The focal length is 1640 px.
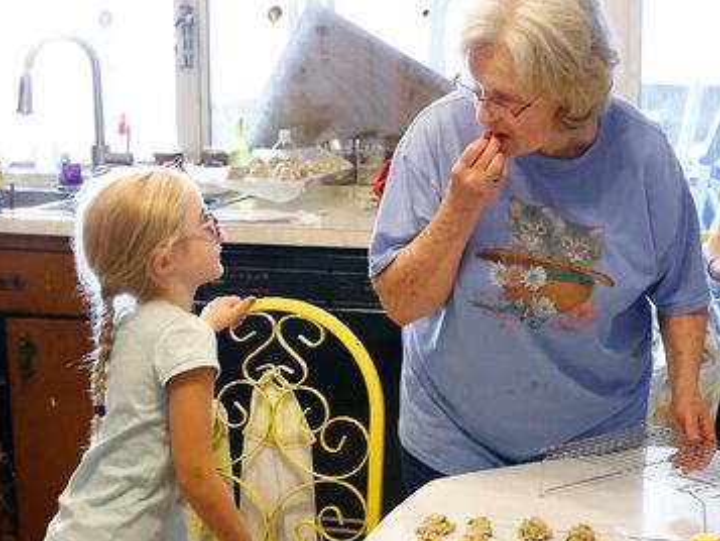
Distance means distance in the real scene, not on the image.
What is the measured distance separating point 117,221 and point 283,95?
2213 millimetres

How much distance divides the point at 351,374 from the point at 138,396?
5.15 feet

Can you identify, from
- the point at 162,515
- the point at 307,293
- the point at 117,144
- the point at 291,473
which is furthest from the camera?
the point at 117,144

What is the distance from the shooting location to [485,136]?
7.28ft

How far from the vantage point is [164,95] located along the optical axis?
14.8ft

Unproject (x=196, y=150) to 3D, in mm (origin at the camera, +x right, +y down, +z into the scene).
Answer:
(-427, -314, 4436)

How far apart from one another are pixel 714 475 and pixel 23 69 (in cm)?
262

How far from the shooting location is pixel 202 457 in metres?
2.10

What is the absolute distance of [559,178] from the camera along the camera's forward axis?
7.55 feet

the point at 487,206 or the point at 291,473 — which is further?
the point at 291,473

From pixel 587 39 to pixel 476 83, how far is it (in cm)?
16

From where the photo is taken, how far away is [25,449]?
13.0 ft

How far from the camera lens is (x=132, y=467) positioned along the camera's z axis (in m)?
2.15

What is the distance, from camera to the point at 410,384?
8.01ft

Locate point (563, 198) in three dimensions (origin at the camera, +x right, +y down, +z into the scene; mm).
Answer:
(286, -101, 2301)

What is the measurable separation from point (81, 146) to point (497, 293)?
251cm

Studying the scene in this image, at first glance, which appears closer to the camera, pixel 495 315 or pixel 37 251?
pixel 495 315

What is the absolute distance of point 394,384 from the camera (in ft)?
12.0

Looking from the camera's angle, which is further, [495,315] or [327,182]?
[327,182]

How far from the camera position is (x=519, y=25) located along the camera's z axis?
2.17 meters

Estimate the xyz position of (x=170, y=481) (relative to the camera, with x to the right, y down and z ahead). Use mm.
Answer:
(-247, 277, 2172)

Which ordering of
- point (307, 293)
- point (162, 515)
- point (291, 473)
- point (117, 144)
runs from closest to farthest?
point (162, 515) → point (291, 473) → point (307, 293) → point (117, 144)

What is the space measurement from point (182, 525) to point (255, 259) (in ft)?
4.96
